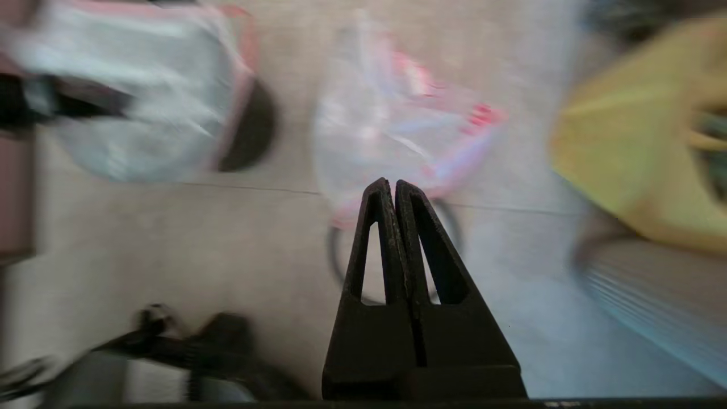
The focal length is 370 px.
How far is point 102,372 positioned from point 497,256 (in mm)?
660

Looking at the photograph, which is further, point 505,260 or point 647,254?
point 505,260

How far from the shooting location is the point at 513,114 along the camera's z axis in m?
0.665

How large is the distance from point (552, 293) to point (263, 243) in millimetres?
564

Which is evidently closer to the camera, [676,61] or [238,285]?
[676,61]

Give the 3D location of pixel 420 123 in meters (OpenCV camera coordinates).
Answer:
(0.080, -0.118, 0.531)

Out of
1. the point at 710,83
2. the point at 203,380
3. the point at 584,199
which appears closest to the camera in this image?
the point at 710,83

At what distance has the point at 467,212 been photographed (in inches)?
26.93

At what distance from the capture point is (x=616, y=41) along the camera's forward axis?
0.622m

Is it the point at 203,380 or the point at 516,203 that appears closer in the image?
the point at 203,380

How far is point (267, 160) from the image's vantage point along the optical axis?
737 millimetres

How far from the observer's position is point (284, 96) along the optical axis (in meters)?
0.723

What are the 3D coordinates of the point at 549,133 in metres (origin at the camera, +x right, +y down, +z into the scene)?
(0.333, -0.130, 0.658)

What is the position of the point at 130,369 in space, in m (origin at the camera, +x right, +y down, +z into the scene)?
(-0.332, 0.232, 0.508)

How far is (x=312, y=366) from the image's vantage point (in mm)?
727

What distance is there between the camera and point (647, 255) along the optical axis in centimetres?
47.8

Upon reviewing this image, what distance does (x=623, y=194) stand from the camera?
53.2 centimetres

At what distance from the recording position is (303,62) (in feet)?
2.334

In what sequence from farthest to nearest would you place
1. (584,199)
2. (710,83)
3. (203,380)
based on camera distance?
(584,199) > (203,380) > (710,83)

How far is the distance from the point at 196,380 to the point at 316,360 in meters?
0.280

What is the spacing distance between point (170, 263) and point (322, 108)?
1.515 feet

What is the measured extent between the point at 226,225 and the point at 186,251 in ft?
0.344

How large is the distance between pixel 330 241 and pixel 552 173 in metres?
0.434
